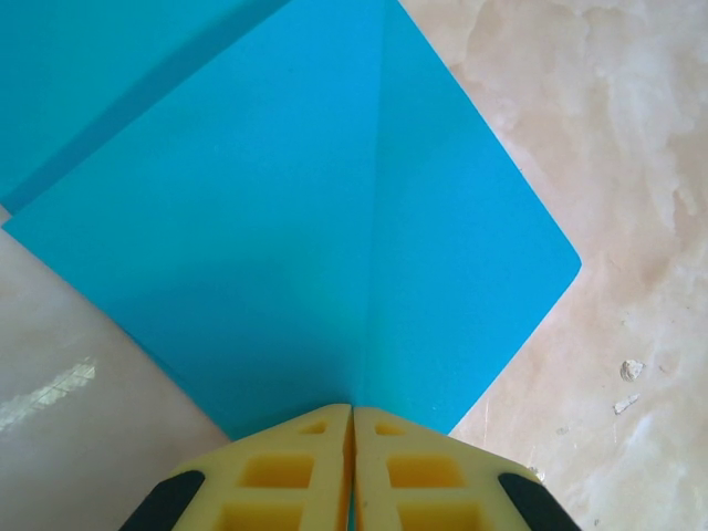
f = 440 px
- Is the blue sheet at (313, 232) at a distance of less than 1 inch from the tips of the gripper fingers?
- no
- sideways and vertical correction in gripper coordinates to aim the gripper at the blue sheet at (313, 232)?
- left by 8 mm, up by 38 mm
